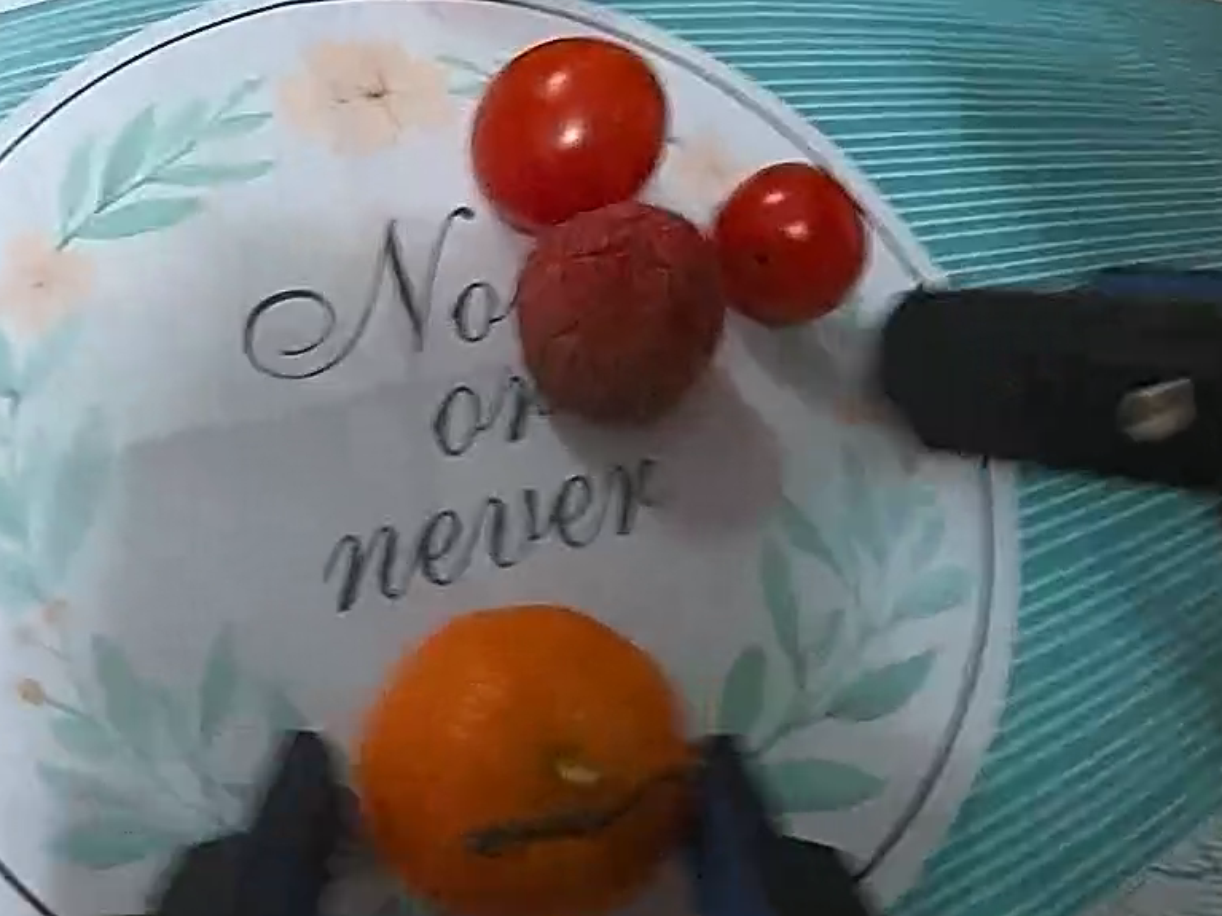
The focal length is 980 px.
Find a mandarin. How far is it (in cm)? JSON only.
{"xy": [520, 767], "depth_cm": 9.9}
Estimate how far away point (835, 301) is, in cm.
15.4
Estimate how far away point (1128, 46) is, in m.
0.234
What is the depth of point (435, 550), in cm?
14.1
